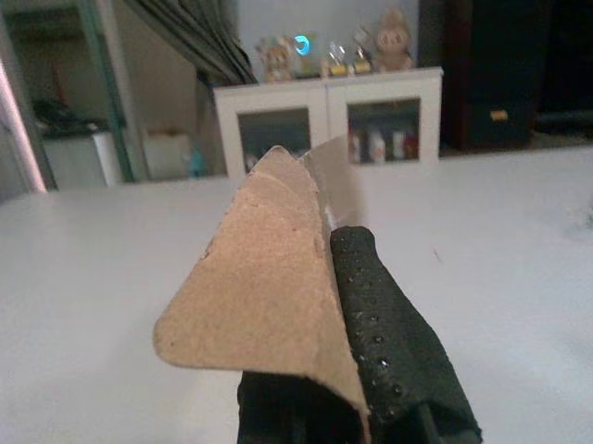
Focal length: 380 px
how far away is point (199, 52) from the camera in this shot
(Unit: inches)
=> 52.5 in
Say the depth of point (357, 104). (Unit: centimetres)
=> 113.5 cm
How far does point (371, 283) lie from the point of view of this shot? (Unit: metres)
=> 0.071 m
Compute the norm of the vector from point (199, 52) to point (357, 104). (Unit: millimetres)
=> 614 mm
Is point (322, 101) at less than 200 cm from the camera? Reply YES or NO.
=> YES
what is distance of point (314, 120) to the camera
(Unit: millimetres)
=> 1147 mm
